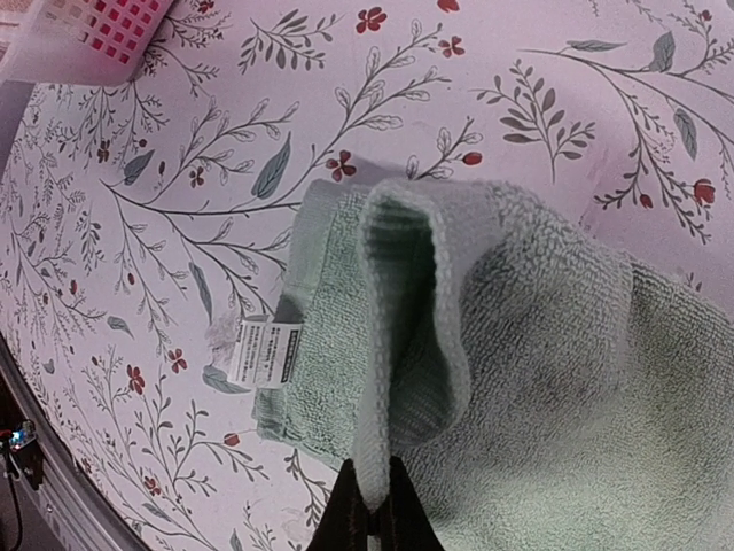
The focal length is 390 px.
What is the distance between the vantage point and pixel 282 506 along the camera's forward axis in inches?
7.01

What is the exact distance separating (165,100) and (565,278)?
0.796 feet

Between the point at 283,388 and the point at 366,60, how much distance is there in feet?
0.512

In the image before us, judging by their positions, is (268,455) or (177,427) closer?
(268,455)

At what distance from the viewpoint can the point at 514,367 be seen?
4.91 inches

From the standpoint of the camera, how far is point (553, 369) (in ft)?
0.397

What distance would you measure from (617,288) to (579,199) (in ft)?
0.133

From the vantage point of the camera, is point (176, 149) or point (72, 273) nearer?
point (176, 149)

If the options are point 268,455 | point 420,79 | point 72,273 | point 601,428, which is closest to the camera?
point 601,428

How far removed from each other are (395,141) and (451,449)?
0.126m

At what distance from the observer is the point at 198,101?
0.200 meters

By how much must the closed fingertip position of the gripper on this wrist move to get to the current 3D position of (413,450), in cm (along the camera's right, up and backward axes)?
(1.5, -1.1, -3.7)

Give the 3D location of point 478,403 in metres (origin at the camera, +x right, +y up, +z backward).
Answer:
(0.038, -0.045, -0.127)

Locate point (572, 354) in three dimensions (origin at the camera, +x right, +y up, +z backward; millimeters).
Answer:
(70, -28, -119)

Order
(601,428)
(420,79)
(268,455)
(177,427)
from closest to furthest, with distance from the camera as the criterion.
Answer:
1. (601,428)
2. (420,79)
3. (268,455)
4. (177,427)

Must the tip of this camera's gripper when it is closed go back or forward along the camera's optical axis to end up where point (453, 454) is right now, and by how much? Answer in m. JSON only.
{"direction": "forward", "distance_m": 0.036}

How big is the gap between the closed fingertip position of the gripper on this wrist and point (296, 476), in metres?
0.103

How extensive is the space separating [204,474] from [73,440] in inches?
6.41

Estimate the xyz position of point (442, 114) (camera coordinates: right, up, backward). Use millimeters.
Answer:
(31, 68, -156)

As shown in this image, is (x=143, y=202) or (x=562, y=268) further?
(x=143, y=202)

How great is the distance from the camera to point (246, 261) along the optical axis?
18.5cm

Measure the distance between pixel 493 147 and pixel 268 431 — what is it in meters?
0.158

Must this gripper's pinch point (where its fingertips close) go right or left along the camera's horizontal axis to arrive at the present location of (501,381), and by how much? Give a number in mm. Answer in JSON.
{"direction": "right", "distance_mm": 44}

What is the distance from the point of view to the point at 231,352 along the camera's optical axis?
18.8cm

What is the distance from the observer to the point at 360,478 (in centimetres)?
7.9

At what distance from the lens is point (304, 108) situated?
0.177m

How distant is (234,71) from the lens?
193 mm
